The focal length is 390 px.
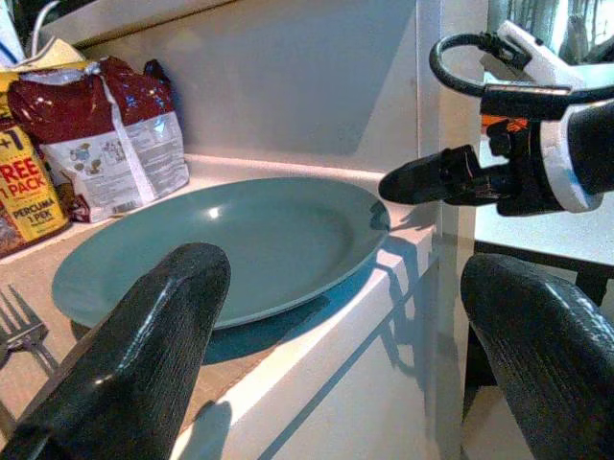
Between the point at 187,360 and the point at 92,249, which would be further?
the point at 92,249

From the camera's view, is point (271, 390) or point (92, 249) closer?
point (271, 390)

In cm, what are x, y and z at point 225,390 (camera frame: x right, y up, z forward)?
(-4.2, -8.1, 19.7)

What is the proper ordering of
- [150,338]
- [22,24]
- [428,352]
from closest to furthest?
[150,338]
[428,352]
[22,24]

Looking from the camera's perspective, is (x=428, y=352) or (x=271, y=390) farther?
(x=428, y=352)

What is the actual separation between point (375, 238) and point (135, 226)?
0.687 ft

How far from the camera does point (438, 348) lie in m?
0.416

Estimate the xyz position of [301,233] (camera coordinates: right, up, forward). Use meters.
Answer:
(-0.007, -0.002, 0.323)

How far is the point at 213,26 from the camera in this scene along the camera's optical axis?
0.407 m

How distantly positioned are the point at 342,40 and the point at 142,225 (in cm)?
23.2

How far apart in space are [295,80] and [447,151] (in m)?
0.194

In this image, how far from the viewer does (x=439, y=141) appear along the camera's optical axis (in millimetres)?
309

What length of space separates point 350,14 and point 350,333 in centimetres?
24.5

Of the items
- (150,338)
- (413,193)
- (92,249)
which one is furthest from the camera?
(92,249)

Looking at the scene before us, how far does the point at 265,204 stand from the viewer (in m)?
0.371

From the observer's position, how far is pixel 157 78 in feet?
1.607

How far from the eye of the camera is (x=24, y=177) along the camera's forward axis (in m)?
0.398

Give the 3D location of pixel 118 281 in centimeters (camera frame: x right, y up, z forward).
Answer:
(-13.5, -3.5, 27.4)

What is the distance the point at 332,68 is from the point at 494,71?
156 mm

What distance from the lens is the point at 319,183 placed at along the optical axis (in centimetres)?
35.9

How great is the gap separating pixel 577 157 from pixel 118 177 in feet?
1.428

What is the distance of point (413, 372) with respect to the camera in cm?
39.8

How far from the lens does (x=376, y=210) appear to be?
29.2cm
